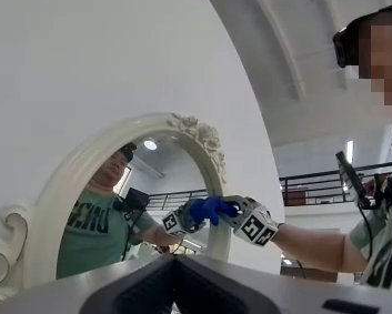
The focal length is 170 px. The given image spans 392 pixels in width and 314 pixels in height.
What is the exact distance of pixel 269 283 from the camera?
0.065 meters

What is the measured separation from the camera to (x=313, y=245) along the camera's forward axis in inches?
15.73

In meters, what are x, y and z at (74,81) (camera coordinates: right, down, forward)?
(-0.231, -0.154, 0.265)

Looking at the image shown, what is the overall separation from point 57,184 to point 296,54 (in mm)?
5530

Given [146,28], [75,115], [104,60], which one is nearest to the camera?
[75,115]

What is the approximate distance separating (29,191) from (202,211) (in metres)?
0.444

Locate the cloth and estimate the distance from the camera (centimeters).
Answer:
(207, 211), 50.2 centimeters

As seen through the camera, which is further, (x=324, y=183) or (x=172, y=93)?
(x=324, y=183)

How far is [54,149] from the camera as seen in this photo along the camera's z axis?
0.723 ft

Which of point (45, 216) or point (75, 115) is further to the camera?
point (75, 115)

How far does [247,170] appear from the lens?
2.900 ft

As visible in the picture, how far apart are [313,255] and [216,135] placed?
47.3 cm

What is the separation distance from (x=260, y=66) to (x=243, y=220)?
16.441 ft

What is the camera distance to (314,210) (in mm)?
3186

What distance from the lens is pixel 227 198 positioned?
20.47 inches

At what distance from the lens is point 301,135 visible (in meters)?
5.094

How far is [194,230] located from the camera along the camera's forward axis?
1.705ft

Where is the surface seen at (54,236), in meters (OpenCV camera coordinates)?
(-0.198, 0.111, 0.173)
